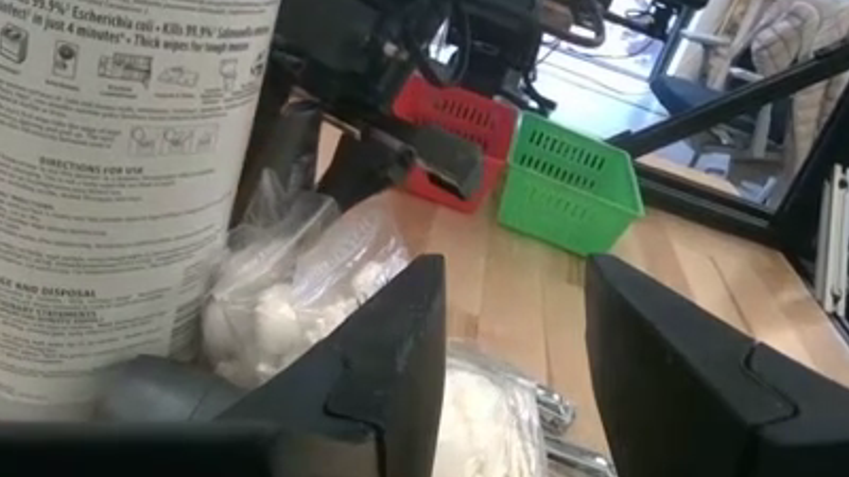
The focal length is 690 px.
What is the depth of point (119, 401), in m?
0.245
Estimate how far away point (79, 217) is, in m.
0.226
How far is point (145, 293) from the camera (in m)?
0.254
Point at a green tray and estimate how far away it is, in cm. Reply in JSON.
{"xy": [569, 198], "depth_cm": 53.0}
